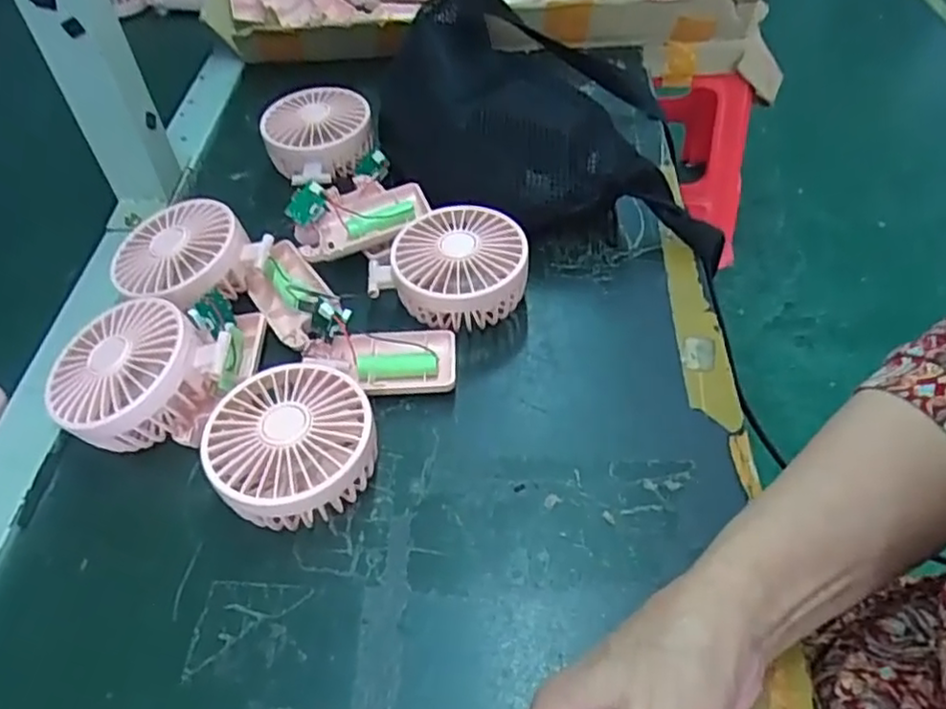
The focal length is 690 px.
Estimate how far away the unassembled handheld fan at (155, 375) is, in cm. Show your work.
Edges: (50, 370), (256, 370)
Actual size ≈ 11.9 cm
Size in pixels = 256 - 50 = 206 px
Depth = focal length × actual size / size in pixels = 690 × 11.9 / 206 = 39.9 cm
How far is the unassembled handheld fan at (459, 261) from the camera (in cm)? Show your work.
Edges: (370, 267), (528, 267)
Actual size ≈ 10.4 cm
Size in pixels = 528 - 370 = 158 px
Depth = focal length × actual size / size in pixels = 690 × 10.4 / 158 = 45.4 cm
